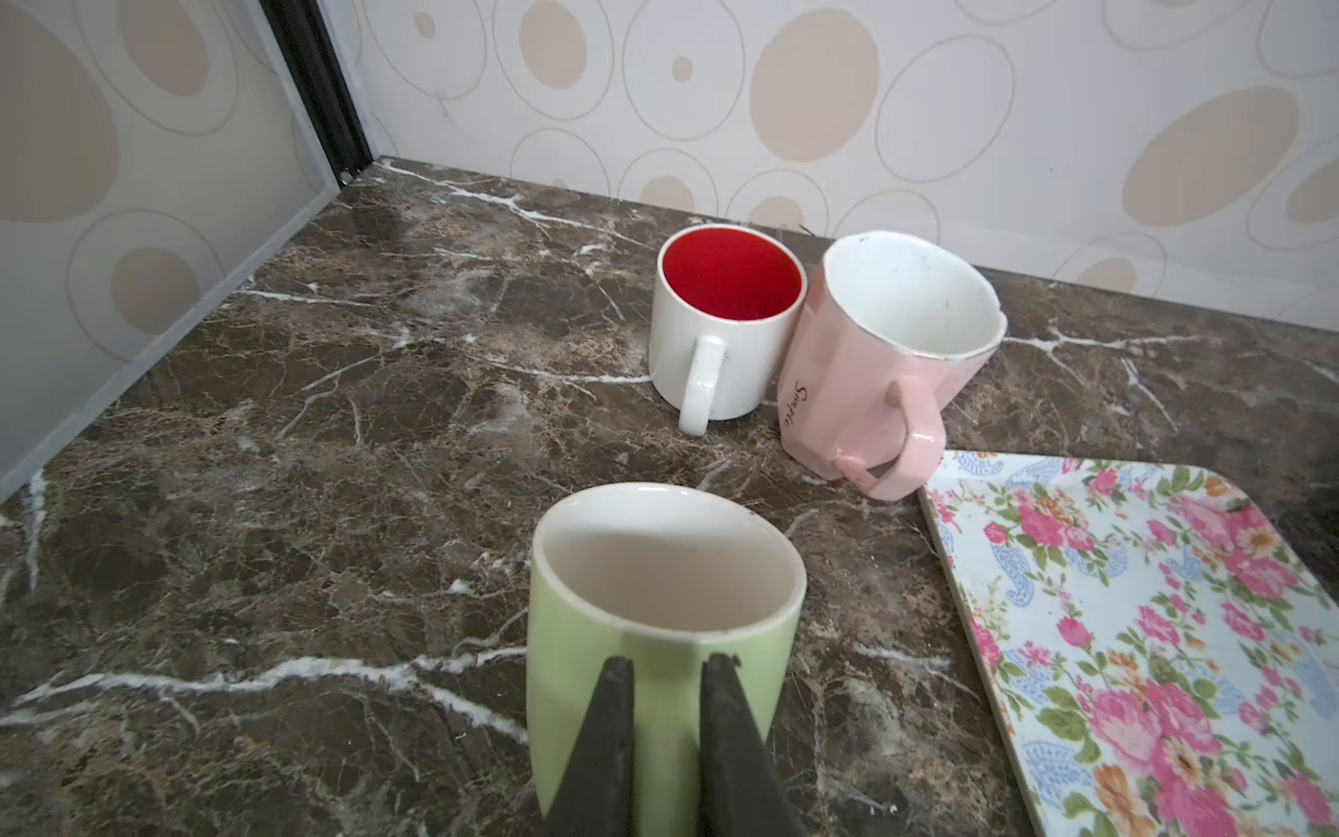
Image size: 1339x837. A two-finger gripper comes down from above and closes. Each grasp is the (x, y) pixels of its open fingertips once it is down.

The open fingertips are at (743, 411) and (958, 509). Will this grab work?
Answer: No

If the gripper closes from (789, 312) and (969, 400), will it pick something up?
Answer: Yes

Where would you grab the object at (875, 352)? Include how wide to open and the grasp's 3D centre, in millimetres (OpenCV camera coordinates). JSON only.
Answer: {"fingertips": [[788, 312], [964, 406]], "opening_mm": 90, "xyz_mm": [100, -27, 226]}

